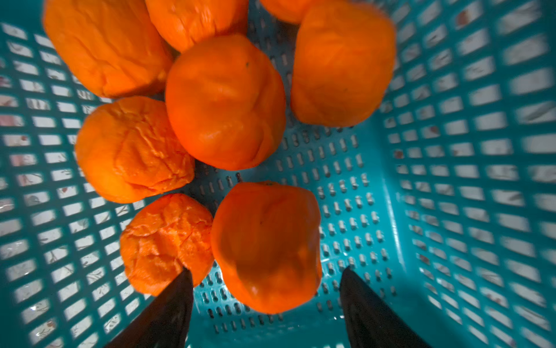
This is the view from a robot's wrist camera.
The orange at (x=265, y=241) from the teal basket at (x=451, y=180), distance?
10.7 centimeters
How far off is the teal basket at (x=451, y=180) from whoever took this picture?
10.8 centimeters
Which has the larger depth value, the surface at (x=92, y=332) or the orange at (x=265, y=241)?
The surface at (x=92, y=332)
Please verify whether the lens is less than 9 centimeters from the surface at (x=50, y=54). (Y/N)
N
